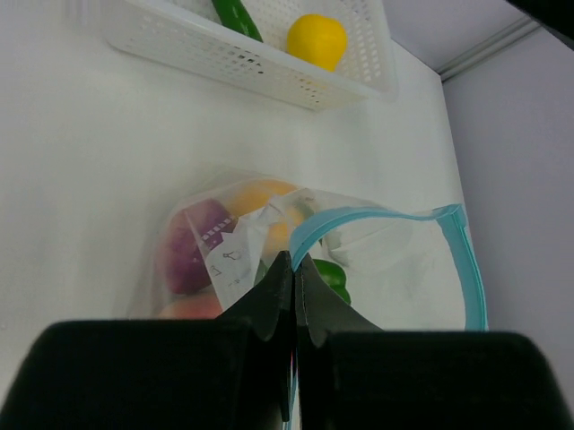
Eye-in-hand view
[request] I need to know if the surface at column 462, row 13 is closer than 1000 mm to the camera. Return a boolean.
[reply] True
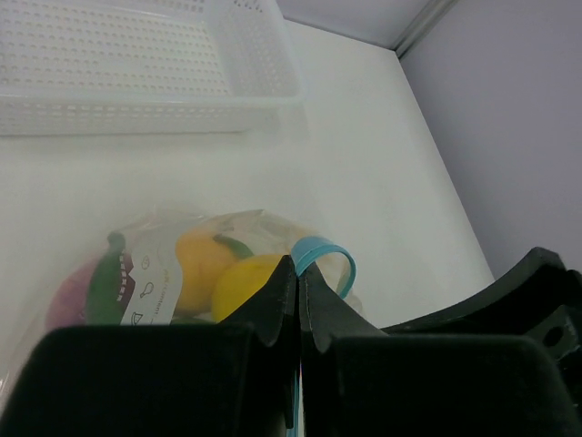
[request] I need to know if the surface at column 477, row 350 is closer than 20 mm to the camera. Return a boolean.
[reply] False
